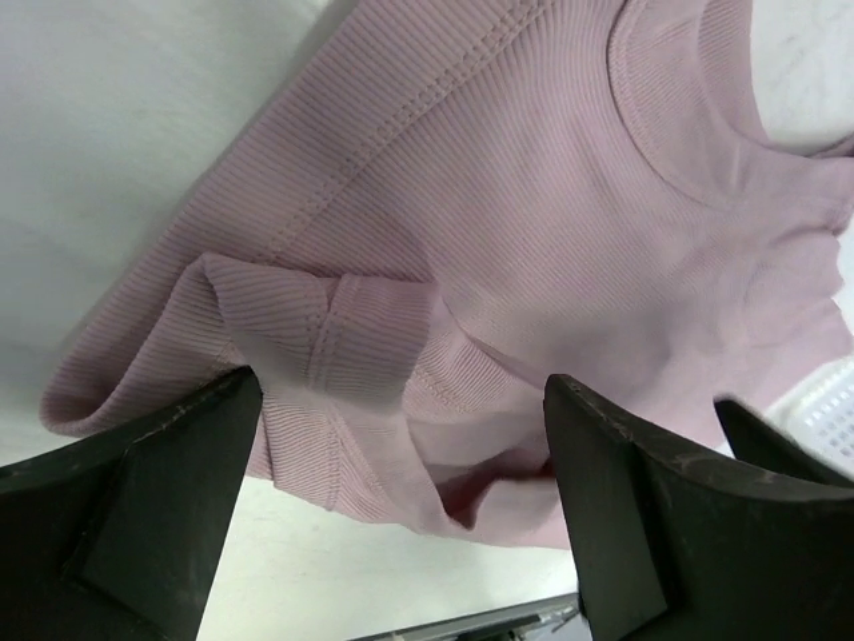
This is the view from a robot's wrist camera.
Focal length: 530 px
* **the pink cloth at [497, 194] left-right offset from the fingertips:** Right 27 millimetres
* **gripper advance to level with the pink cloth:** 35 millimetres
